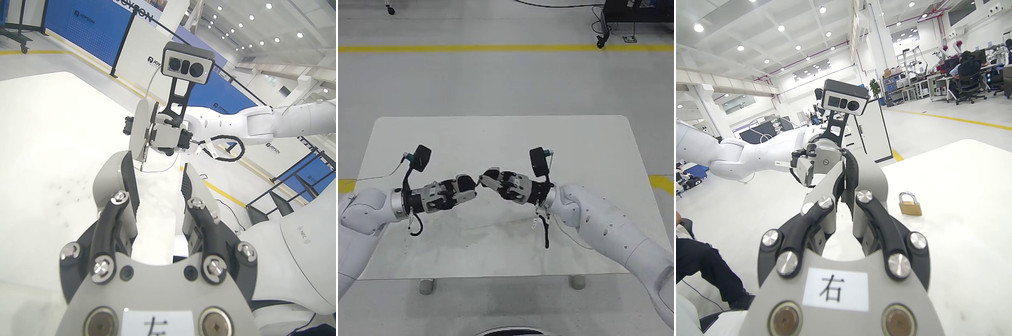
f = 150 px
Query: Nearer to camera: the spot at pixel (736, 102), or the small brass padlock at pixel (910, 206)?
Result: The small brass padlock at pixel (910, 206) is the nearer one.
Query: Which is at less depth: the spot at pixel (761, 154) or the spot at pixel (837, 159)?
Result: The spot at pixel (837, 159) is the nearer one.
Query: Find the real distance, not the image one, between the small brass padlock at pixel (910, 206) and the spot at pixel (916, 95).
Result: I get 691.2 cm.
